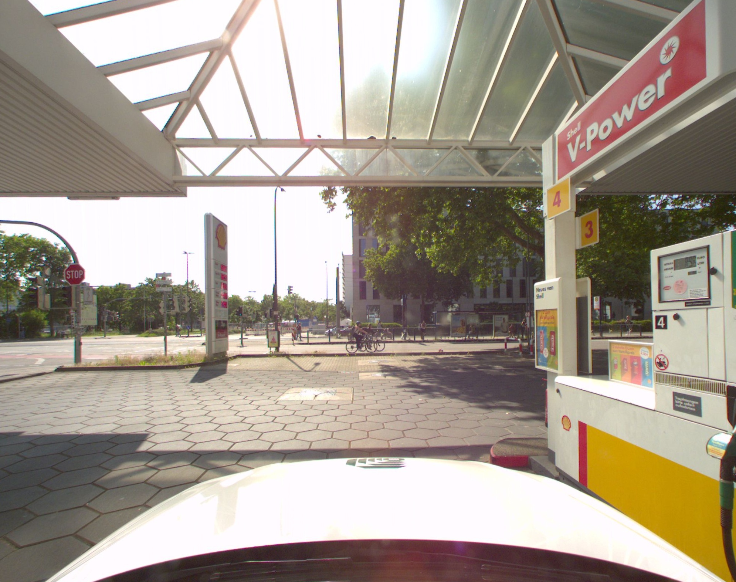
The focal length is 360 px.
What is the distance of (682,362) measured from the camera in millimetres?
1879

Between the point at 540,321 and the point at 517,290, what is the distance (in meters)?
68.6

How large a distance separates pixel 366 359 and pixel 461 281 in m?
45.7

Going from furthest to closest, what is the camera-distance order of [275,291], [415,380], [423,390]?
[275,291] → [415,380] → [423,390]

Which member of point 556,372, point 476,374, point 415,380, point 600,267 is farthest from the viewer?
point 600,267

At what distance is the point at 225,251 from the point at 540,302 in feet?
50.9

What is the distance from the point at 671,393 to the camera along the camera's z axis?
1932 millimetres

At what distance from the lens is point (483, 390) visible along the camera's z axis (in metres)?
7.98

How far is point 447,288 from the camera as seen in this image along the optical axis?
51.3 meters

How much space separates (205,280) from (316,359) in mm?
5652

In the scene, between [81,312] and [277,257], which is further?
[81,312]

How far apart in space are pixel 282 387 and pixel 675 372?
799cm

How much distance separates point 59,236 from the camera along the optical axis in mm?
15012

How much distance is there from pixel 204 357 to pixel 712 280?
47.9 feet

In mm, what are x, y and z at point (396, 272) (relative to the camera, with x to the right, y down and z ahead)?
(4235, -2702, 54296)

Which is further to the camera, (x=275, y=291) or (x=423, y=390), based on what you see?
(x=275, y=291)

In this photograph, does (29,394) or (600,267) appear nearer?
(29,394)

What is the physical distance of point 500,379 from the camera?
9.51 meters

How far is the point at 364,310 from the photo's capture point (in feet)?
219

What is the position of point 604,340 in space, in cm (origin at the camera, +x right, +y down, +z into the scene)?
(194, 40, 291)

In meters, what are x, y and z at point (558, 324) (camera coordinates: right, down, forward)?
(1.85, 0.33, 3.48)

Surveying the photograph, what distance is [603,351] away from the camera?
286 centimetres

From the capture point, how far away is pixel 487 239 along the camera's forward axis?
47.2 feet
